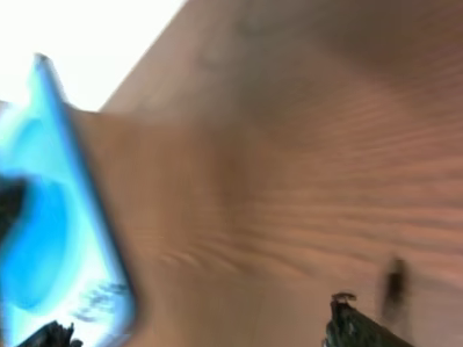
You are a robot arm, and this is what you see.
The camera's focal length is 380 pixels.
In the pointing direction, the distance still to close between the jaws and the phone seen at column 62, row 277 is 4.7 cm.
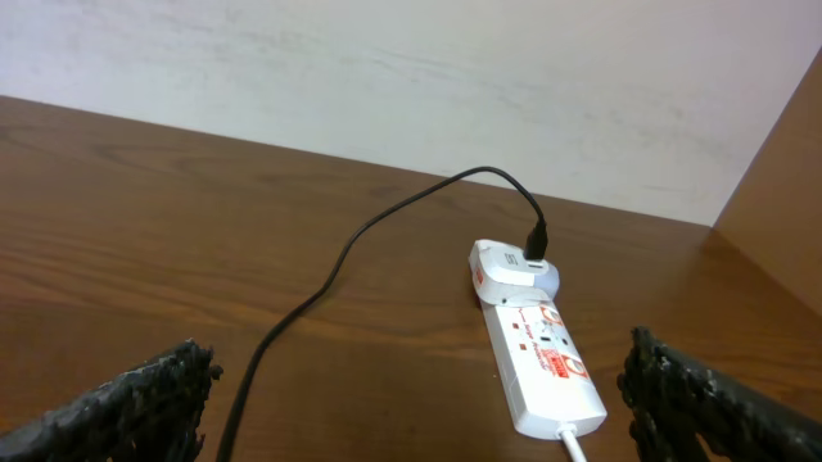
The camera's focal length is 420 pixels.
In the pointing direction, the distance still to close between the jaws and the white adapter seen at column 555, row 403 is 12.7 cm.
